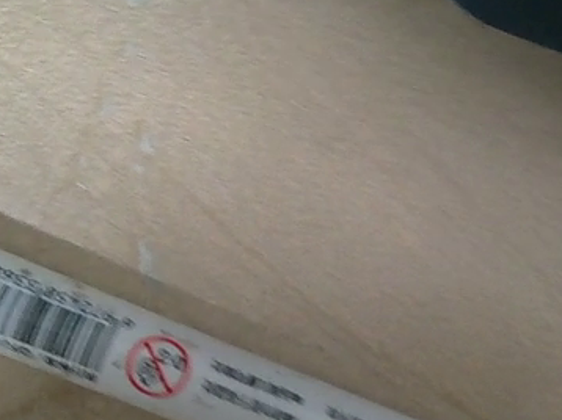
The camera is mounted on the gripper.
Q: Where in the image do you see a smooth white marker, and how far from the camera (in cm)?
A: (198, 373), 9 cm
Q: Give me the range from the camera to point (286, 279). Roughly is fine.
A: Around 10 cm
Q: Estimate how far from the lens point (369, 238) is. Roughly is fine.
A: Around 10 cm
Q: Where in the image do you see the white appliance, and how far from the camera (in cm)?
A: I don't see the white appliance anywhere in the frame.
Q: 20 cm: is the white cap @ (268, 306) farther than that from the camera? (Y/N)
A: I can't spot any white cap.
